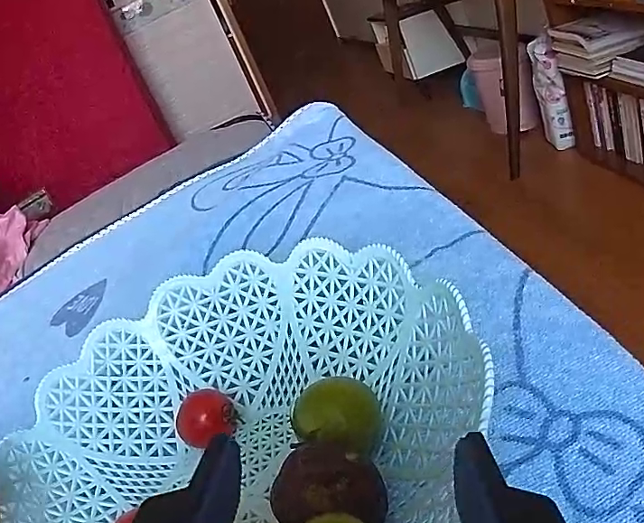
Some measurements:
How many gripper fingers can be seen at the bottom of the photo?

Two gripper fingers can be seen.

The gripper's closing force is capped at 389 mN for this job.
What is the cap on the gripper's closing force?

389 mN

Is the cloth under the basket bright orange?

No, the cloth under the basket is light blue.

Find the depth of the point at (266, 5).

The camera is 5.11 metres from the point at (266, 5).

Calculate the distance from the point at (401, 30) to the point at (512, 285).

Roughly 2.68 metres.

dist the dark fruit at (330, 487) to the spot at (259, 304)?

approx 0.12 metres

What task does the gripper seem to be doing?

Picking up or placing fruit in a basket

